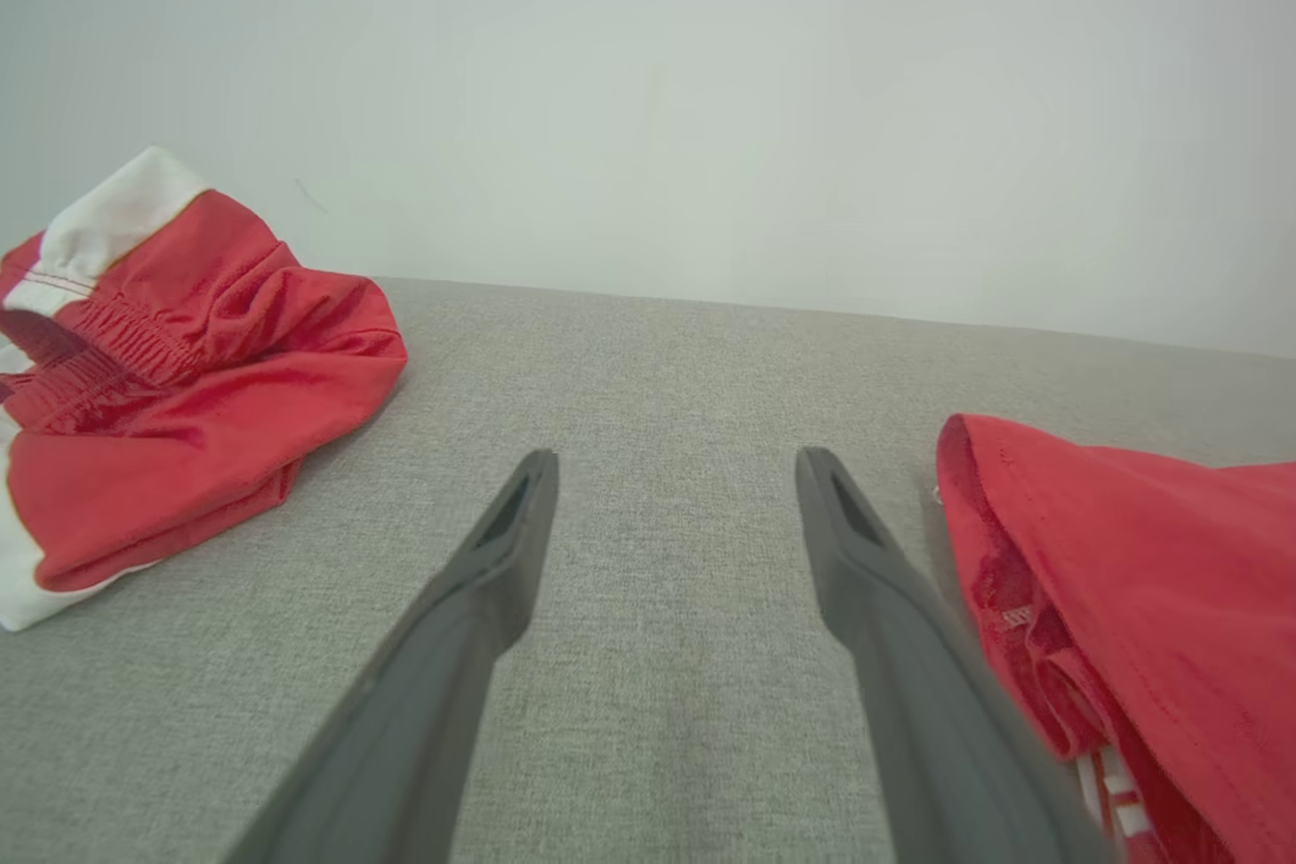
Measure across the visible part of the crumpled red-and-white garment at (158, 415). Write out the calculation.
Real size ≈ 12.8 cm
Edge pixels: (29, 239), (238, 524)
Size in the image = √((238 − 29)² + (524 − 239)²) = 353 px
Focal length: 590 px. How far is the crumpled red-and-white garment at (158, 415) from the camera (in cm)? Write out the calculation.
Depth = focal length × real size / size in the image = 590 × 12.8 / 353 = 21.4 cm
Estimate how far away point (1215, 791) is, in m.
0.14
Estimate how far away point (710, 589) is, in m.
0.21
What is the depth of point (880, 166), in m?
0.55
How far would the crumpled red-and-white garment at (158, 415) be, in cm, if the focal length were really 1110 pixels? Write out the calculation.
Depth = focal length × real size / size in the image = 1110 × 12.8 / 353 = 40.2 cm
